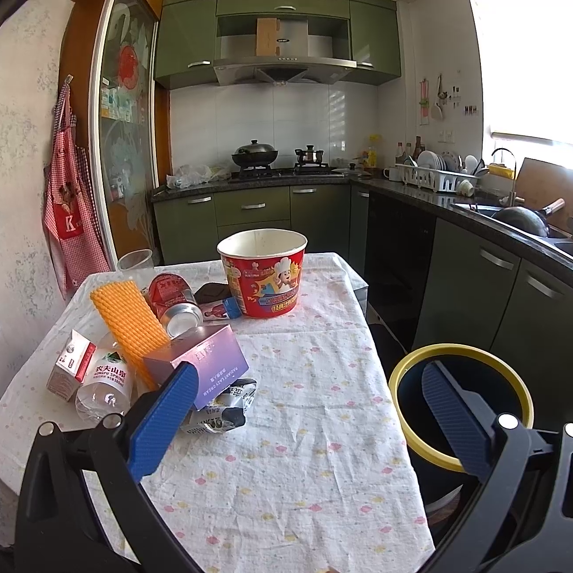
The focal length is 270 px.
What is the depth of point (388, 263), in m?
1.296
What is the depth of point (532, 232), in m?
0.627
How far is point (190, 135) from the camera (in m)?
1.677
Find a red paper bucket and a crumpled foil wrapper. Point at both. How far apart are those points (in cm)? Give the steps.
Red paper bucket: at (264, 278), depth ≈ 36.5 cm
Crumpled foil wrapper: at (220, 410), depth ≈ 21.0 cm
Gap in the image plane ≈ 12.1 cm
Depth gap = 36.5 − 21.0 = 15.5 cm
Distance = √(gap in the image plane² + depth gap²) = √(12.1² + 15.5²) = 19.7 cm
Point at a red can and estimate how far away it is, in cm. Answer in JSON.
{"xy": [174, 295], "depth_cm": 34.7}
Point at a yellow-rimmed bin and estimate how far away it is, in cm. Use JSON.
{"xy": [500, 388], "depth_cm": 33.8}
